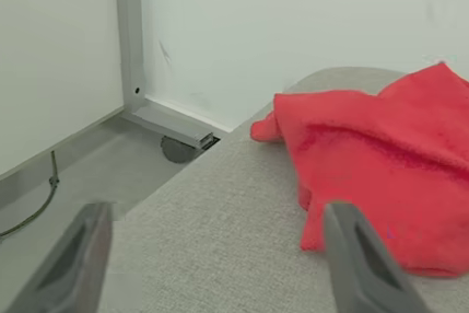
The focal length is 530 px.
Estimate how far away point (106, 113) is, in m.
0.95
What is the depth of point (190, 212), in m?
0.38
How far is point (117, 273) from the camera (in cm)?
33.3
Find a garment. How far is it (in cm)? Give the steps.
Pixel: (409, 166)
Edges: (410, 74), (449, 277)
Apparent size = sqrt((449 - 410)^2 + (277 - 74)^2) = 207 px
Actual size: about 12.6 cm
Distance = focal length * actual size / apparent size = 530 * 12.6 / 207 = 32.3 cm
